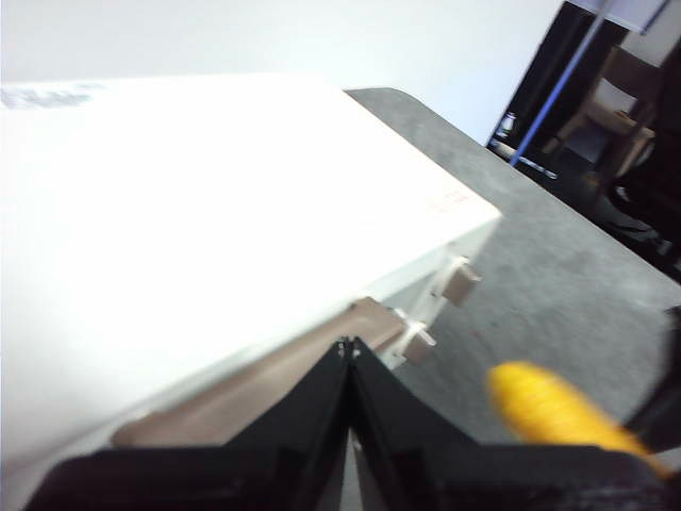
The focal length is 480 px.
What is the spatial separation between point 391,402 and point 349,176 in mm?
236

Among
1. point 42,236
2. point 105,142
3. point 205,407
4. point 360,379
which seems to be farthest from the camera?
point 105,142

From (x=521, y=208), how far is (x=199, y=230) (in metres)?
0.731

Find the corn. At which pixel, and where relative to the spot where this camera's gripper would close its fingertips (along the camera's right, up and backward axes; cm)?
(558,404), offset (9.9, -4.1, -10.8)

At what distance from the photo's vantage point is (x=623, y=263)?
81.2 centimetres

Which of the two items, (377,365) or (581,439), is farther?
(581,439)

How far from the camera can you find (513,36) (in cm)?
138.7

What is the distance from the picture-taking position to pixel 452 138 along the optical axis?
3.289 ft

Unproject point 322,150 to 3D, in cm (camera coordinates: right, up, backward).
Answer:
(-1.7, 7.2, -33.1)

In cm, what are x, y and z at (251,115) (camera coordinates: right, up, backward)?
(-6.8, 9.9, -34.2)

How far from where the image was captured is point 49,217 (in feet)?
0.688

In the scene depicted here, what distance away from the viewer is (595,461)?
5.4 centimetres

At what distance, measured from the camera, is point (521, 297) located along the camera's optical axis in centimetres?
64.8

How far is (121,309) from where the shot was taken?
18.7 cm

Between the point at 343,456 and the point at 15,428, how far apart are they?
0.107 meters

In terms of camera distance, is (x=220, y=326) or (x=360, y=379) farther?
(x=220, y=326)

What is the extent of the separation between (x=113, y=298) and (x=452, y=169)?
2.531 ft

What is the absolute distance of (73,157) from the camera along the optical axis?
246 millimetres
